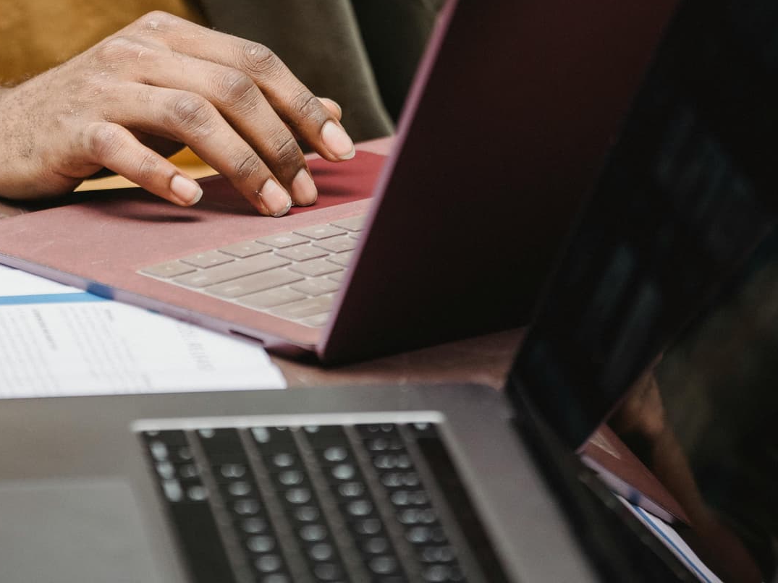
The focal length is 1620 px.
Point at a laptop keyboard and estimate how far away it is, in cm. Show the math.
Pixel: (274, 270)
Opposite edges: (138, 273), (347, 264)
Apparent size = √((347 - 138)² + (273 - 264)²) = 209 px
Actual size ≈ 10.0 cm
Depth = focal length · actual size / apparent size = 1620 · 10.0 / 209 = 77.5 cm
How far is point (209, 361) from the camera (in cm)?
70.8
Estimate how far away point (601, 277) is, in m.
0.664
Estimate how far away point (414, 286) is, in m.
0.701
